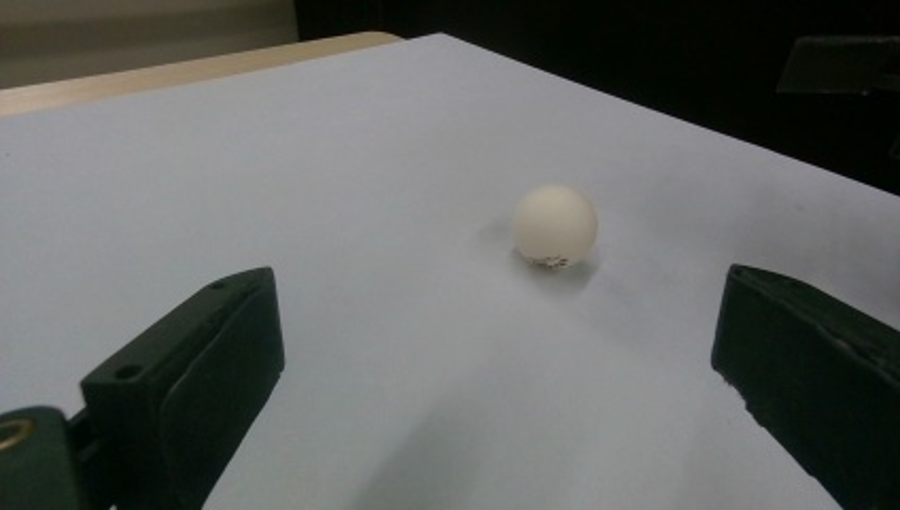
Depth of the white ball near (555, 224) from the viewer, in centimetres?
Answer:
20.5
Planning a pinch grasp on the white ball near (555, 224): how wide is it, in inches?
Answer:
1.5
